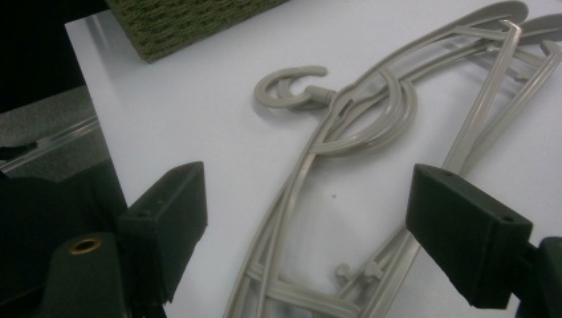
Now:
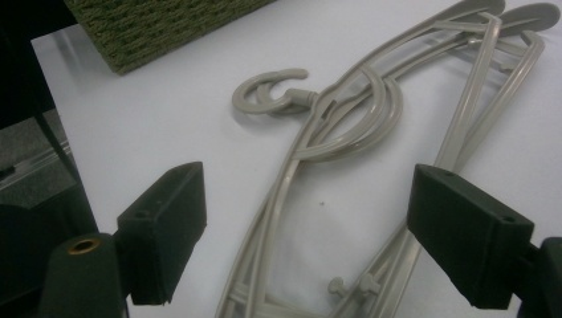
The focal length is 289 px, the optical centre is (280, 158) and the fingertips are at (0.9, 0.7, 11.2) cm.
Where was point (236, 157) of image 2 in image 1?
[255, 147]
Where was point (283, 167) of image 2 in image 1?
[300, 160]
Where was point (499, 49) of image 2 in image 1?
[516, 58]
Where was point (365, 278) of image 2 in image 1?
[369, 266]
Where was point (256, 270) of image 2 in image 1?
[271, 252]
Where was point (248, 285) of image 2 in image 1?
[263, 265]
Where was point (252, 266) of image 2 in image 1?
[267, 249]
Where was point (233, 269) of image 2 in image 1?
[250, 250]
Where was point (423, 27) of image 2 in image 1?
[444, 31]
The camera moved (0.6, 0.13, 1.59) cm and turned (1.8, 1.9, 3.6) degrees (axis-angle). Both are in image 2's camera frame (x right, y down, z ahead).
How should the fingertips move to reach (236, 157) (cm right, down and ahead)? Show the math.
In image 1: (255, 147)
Lens distortion: small
Without the rotation = (255, 147) rotated by (-1.8, -1.9, -3.6) degrees = (245, 158)
Parallax in x = 245 − 236 = 9 px, too small to triangulate
Depth by eye ≈ 23.7 cm
Right of the camera = (x − centre x) × depth / focal length = (236 − 280) × 23.7 / 289 = -3.6 cm
Down from the camera = (y − centre y) × depth / focal length = (157 − 158) × 23.7 / 289 = -0.1 cm
Offset = (right, down, depth) − fingertips = (-3.6, -0.1, 23.7) − (0.9, 0.7, 11.2) = (-4.5, -0.8, 12.5) cm
Would the fingertips close on that exact spot? no
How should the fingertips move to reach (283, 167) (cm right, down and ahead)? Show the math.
In image 1: (300, 160)
Lens distortion: small
Without the rotation = (300, 160) rotated by (-1.8, -1.9, -3.6) degrees = (291, 168)
Parallax in x = 291 − 283 = 8 px, too small to triangulate
Depth by eye ≈ 20.5 cm
Right of the camera = (x − centre x) × depth / focal length = (283 − 280) × 20.5 / 289 = 0.2 cm
Down from the camera = (y − centre y) × depth / focal length = (167 − 158) × 20.5 / 289 = 0.6 cm
Offset = (right, down, depth) − fingertips = (0.2, 0.6, 20.5) − (0.9, 0.7, 11.2) = (-0.7, -0.1, 9.3) cm
Would the fingertips close on that exact spot? no
